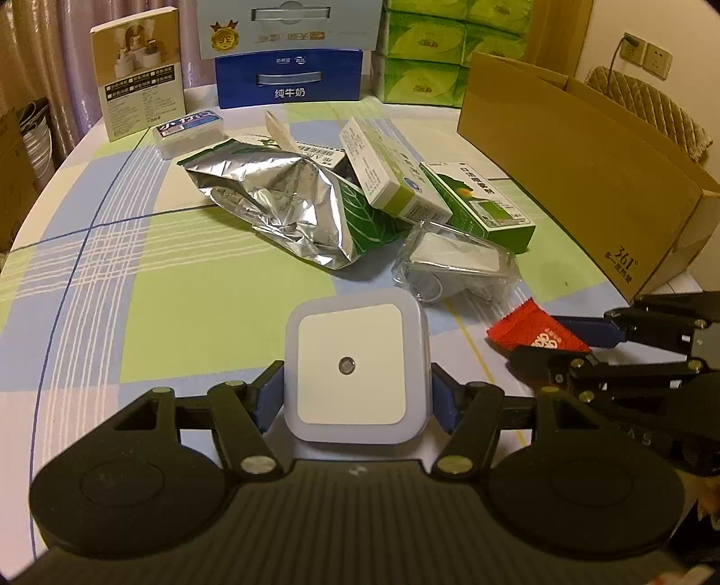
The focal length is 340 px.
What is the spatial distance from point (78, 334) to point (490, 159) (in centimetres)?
47.9

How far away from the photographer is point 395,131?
42.1cm

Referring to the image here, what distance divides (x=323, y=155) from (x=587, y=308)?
27.3 centimetres

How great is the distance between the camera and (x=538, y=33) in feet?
2.048

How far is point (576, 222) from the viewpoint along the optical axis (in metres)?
0.285

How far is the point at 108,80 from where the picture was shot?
304 mm

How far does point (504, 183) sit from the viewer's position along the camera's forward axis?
14.11 inches

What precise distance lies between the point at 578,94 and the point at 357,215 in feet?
1.565

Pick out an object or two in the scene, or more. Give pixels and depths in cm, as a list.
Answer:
- worktop (134,269): 22.2 cm
- light blue case (288,27): 37.6 cm
- blue milk carton case (290,78): 44.1 cm
- white-and-green cardboard medicine box (383,176): 24.2 cm
- small white-and-blue flat case (189,131): 33.2 cm
- beige upright product box (139,76): 33.4 cm

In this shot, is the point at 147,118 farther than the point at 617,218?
Yes

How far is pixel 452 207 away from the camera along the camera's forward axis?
0.272 metres

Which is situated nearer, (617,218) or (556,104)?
(617,218)

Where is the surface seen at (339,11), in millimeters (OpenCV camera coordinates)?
(-27, -409, 373)

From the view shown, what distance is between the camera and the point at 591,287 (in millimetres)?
251

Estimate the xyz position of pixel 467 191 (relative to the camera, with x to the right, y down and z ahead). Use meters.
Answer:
(0.097, -0.084, 0.276)

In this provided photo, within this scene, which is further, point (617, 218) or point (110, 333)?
point (617, 218)

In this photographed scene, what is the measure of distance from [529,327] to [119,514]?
209 millimetres

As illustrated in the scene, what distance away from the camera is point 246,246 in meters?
0.249
